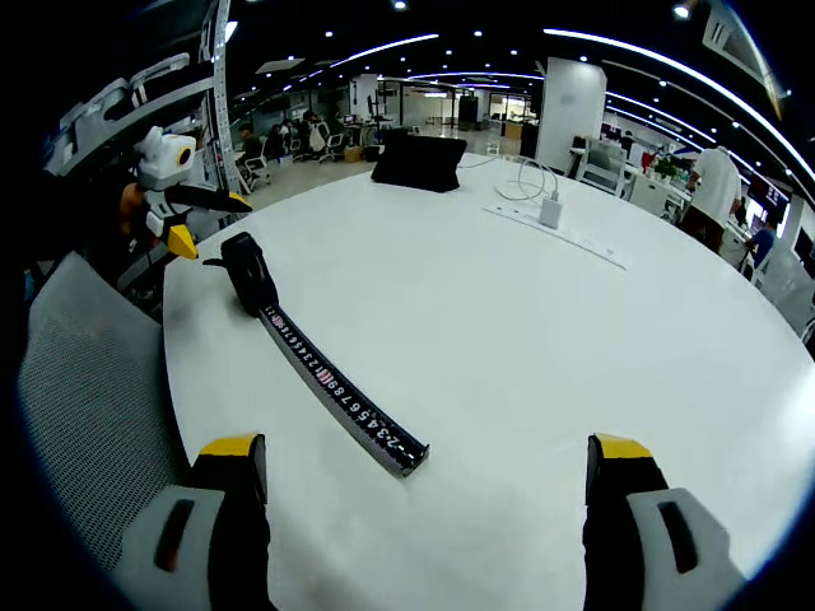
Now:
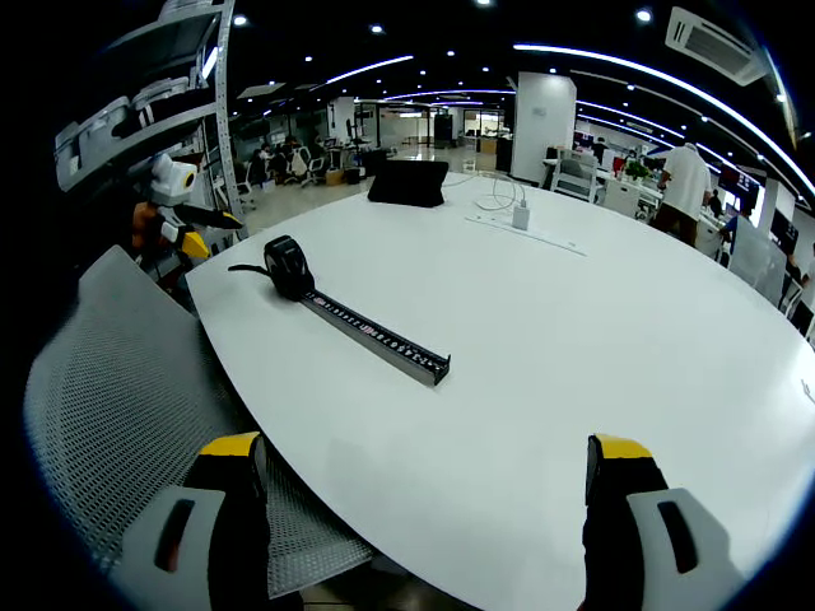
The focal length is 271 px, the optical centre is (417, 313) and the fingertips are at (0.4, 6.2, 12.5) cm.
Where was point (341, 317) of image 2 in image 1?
[297, 351]
